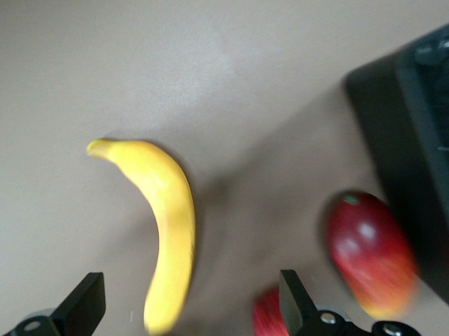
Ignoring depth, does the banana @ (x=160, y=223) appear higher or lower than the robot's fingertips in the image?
Higher
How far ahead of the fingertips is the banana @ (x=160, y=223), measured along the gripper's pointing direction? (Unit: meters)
0.096m
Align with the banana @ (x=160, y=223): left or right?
Left
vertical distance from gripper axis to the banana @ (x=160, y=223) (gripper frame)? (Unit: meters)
Up 0.004m
